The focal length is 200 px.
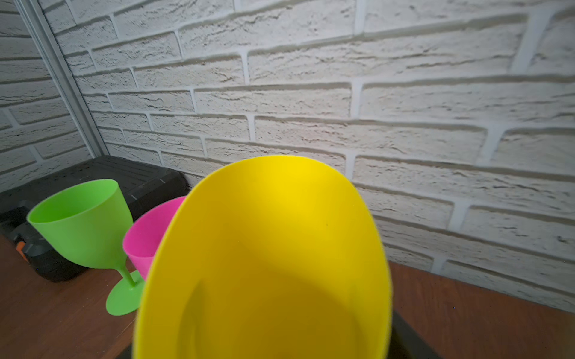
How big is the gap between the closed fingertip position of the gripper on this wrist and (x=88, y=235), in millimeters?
255

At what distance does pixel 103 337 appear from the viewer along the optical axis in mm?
266

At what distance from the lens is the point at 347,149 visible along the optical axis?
298mm

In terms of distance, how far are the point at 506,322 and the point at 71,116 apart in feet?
3.304

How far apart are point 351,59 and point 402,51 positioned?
2.13 inches

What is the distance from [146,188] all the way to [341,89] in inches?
17.20

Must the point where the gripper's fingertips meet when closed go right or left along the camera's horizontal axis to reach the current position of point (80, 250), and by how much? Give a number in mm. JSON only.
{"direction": "left", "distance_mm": 231}

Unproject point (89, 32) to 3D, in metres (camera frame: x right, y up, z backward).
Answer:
(-0.434, 0.310, -0.462)

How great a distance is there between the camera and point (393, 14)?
215mm

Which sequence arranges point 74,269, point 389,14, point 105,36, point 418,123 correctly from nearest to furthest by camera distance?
point 389,14 → point 418,123 → point 74,269 → point 105,36

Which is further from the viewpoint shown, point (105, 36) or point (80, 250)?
point (105, 36)

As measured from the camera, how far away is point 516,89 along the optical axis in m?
0.197

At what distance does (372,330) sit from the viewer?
0.209 feet

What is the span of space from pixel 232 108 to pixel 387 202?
0.296 metres

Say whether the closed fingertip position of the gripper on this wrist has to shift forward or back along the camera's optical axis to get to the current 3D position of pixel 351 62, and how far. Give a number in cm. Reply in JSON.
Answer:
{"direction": "forward", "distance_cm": 15.4}

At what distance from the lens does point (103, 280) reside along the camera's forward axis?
1.125 ft

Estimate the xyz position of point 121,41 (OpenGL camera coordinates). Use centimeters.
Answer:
(-33.3, 26.8, -42.6)

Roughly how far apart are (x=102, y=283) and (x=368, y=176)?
1.518ft

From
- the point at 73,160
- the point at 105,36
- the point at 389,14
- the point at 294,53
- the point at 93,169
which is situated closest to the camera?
the point at 389,14

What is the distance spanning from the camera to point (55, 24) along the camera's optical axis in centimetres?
51.4

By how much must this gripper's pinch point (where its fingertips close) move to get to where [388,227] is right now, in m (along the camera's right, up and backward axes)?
(0.173, -0.025, -0.221)

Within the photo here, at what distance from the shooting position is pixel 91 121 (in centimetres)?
62.4

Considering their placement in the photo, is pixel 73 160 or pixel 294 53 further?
pixel 73 160

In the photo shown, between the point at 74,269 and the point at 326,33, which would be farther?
the point at 74,269

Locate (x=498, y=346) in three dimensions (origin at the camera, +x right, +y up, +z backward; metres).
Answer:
(0.240, -0.172, -0.219)

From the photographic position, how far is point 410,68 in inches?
8.91

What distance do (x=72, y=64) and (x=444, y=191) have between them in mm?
895
